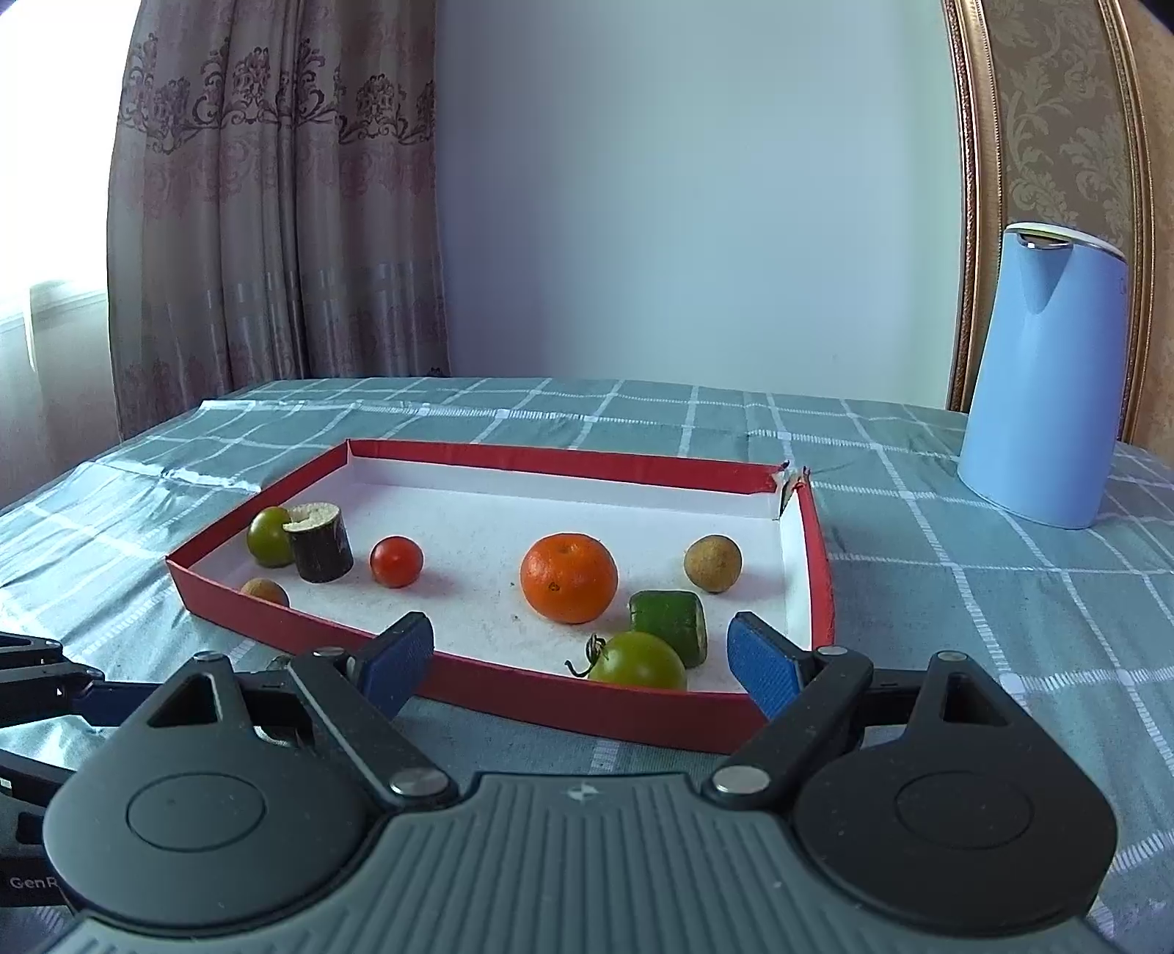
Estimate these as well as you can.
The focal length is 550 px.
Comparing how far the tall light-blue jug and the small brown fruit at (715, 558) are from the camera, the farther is the tall light-blue jug.
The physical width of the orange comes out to 4.4 centimetres.
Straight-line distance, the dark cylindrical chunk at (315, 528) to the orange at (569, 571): 13.9 centimetres.
